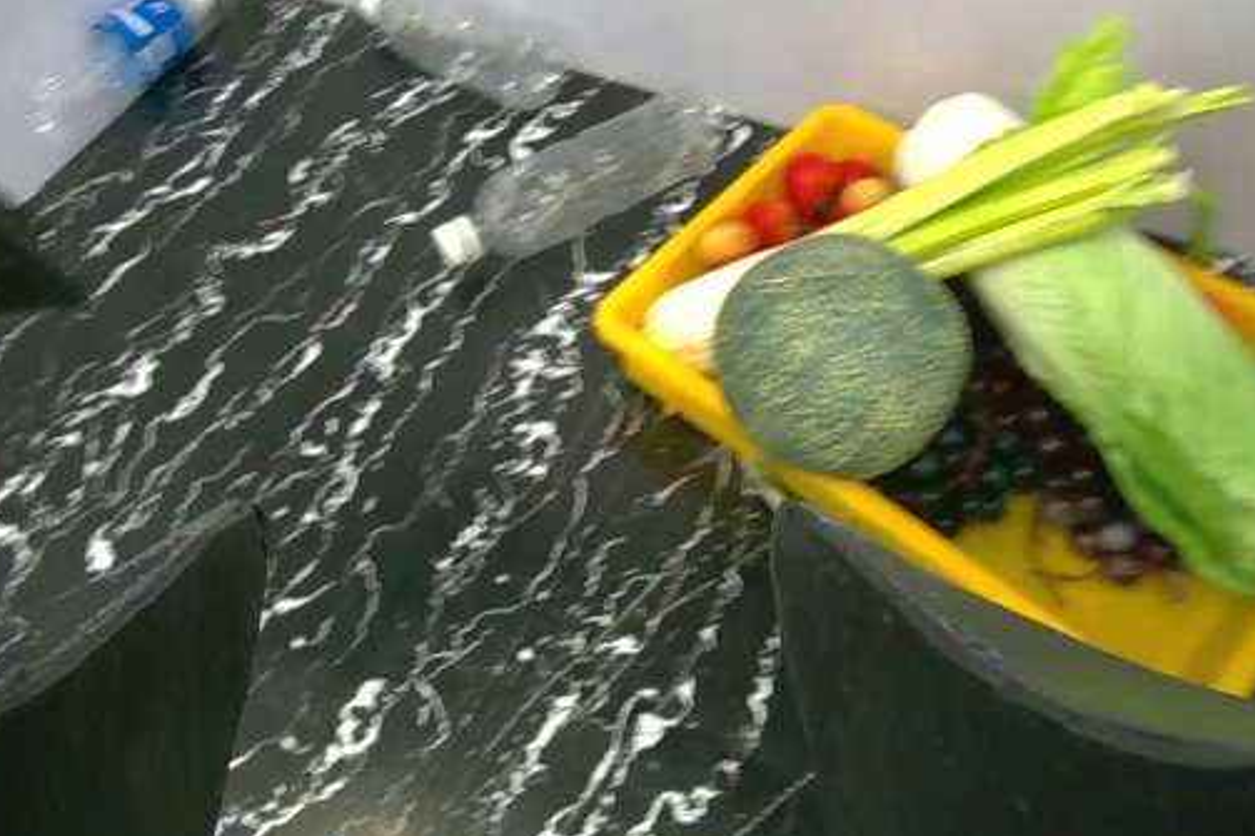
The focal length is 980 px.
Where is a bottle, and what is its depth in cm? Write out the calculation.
Pixel: (555, 193)
Opposite edges: (438, 251), (718, 114)
Size in the image = sqrt((718 - 438)**2 + (251 - 114)**2) = 312 px
Actual size ~ 23.4 cm
Distance from the camera = focal length * actual size / size in the image = 980 * 23.4 / 312 = 73.5 cm
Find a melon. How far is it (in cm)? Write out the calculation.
Pixel: (842, 353)
Opposite edges: (752, 268), (926, 442)
Size in the image = sqrt((926 - 752)**2 + (442 - 268)**2) = 246 px
Actual size ~ 11.4 cm
Distance from the camera = focal length * actual size / size in the image = 980 * 11.4 / 246 = 45.4 cm
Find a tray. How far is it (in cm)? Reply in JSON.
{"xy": [1218, 640], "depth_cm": 46.6}
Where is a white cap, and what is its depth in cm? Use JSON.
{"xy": [460, 243], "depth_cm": 67.4}
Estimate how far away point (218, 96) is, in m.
0.875
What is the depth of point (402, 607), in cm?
57.8
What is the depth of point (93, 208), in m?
0.817
